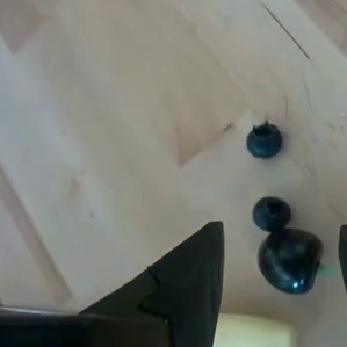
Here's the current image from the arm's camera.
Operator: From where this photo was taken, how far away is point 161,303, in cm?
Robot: 6.4
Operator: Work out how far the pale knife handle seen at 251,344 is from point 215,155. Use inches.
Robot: 3.2
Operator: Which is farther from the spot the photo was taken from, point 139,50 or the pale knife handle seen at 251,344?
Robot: point 139,50
